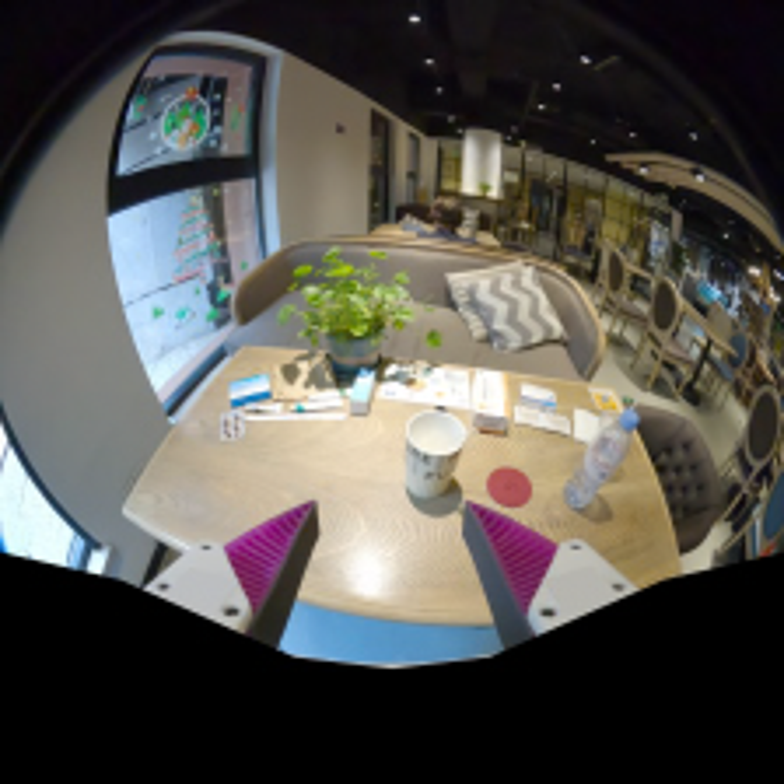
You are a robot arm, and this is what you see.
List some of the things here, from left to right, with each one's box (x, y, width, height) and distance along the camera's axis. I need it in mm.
1. gray sofa: [228, 234, 378, 148], 751 mm
2. blue and white box: [228, 374, 45, 32], 667 mm
3. green potted plant: [276, 248, 140, 126], 645 mm
4. blue and white box: [350, 368, 24, 48], 664 mm
5. white cup: [406, 410, 63, 87], 497 mm
6. patterned cushion: [444, 259, 78, 84], 1471 mm
7. patterned cushion: [469, 266, 98, 88], 1310 mm
8. red round coaster: [486, 469, 46, 39], 513 mm
9. blue and white box: [522, 385, 34, 28], 690 mm
10. clear plastic water bottle: [564, 410, 76, 98], 379 mm
11. wooden chair: [606, 248, 42, 88], 2354 mm

